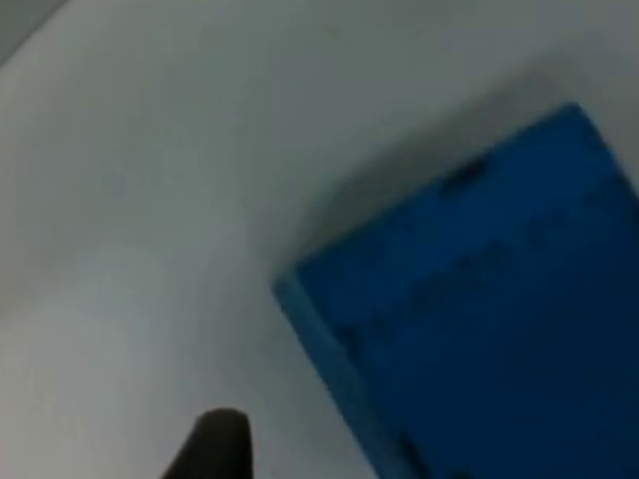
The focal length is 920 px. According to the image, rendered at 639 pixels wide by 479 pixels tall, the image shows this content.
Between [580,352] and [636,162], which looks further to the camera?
[636,162]

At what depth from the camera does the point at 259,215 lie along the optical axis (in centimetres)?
17.3

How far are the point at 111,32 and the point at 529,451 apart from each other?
0.11m

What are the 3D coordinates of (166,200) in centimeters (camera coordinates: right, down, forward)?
(-2.9, -0.7, 17.2)

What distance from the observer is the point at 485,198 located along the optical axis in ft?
0.42

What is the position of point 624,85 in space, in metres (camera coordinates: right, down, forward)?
(0.059, -0.030, 0.182)

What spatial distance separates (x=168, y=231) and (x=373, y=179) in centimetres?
4.0

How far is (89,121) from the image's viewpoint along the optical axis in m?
0.17

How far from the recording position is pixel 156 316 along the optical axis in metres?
0.17

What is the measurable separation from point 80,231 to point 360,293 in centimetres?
6.7

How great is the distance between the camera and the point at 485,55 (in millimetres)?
180

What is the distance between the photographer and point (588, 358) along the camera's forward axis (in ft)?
0.41

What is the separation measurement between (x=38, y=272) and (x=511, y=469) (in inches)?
3.63

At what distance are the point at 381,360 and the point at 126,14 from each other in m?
0.09

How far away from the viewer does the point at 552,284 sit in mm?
126

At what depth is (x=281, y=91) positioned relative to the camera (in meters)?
0.18

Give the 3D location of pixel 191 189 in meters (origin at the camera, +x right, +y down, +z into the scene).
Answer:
(-0.024, -0.009, 0.172)

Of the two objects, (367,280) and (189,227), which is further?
(189,227)

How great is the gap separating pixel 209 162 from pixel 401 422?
0.235ft

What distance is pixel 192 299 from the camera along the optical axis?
0.17m
